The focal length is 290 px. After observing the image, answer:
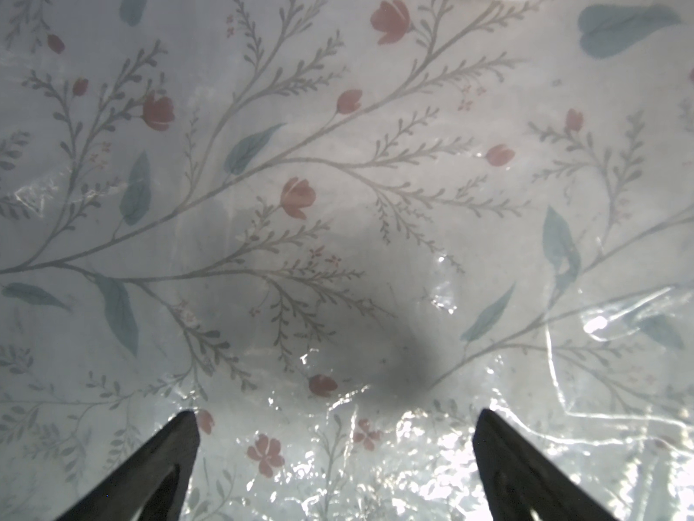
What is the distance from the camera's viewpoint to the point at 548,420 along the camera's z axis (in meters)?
0.11

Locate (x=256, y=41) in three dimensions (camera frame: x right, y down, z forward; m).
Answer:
(-0.039, -0.086, 0.121)

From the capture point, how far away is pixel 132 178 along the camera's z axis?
5.07 inches

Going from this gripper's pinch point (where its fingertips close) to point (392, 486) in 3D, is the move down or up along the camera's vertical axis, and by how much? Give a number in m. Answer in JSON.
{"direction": "down", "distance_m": 0.037}

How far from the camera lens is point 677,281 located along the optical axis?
4.27 inches

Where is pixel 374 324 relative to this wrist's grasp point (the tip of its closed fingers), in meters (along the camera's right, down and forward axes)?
(0.015, -0.026, 0.025)

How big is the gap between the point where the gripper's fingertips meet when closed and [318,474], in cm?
4.6

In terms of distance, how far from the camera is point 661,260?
10.9 cm

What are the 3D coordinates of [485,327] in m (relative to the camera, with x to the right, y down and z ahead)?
(0.053, 0.024, 0.116)

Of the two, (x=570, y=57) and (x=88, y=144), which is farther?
(x=88, y=144)

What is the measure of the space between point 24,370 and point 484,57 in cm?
24.8

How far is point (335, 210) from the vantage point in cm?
12.0

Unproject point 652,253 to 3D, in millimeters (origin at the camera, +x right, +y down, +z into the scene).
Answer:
(109, -2, 109)

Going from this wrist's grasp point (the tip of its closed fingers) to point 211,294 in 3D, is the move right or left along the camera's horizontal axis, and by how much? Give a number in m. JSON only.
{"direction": "left", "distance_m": 0.056}

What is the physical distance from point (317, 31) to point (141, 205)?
0.343 feet

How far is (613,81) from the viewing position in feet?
0.35

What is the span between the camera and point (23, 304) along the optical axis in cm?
13.7

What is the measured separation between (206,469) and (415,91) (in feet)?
0.58

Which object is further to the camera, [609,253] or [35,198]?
[35,198]

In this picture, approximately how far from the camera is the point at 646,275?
0.11 meters

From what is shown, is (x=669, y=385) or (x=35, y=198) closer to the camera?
(x=669, y=385)

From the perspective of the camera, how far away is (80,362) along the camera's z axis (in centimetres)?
13.5

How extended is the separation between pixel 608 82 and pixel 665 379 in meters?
0.10

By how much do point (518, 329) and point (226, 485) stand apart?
139 mm

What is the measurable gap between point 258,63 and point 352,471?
16.6 centimetres
